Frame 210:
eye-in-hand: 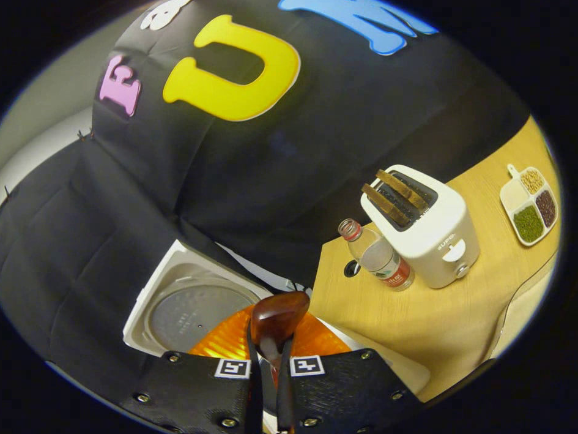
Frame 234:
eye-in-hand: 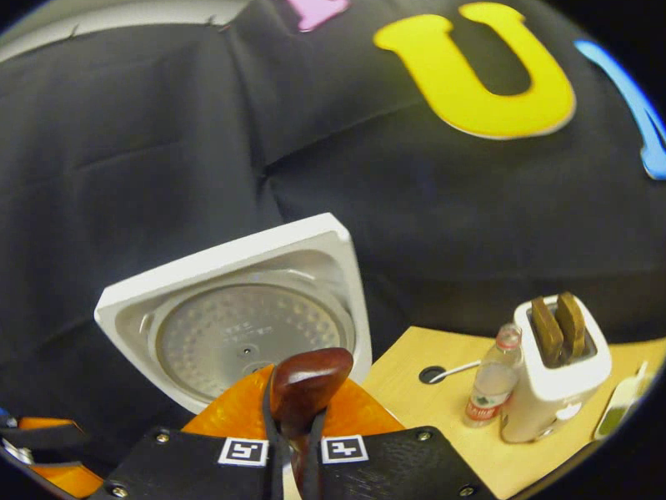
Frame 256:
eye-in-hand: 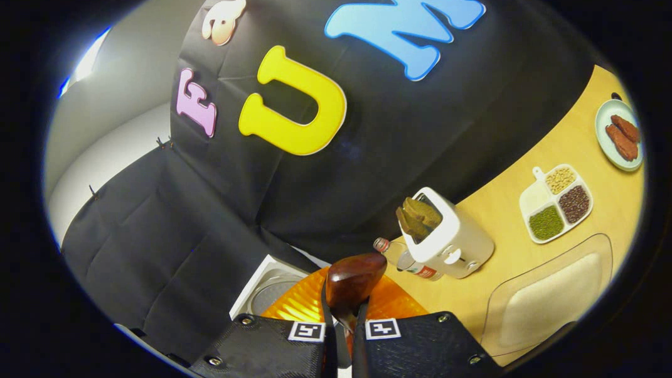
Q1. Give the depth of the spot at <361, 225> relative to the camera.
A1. 693mm

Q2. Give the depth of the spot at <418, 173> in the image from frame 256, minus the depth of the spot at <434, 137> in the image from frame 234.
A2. 95mm

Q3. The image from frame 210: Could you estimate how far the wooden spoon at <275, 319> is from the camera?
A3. 79mm

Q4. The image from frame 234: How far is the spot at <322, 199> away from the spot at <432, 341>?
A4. 441mm

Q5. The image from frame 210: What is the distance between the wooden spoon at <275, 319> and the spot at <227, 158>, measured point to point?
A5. 483mm

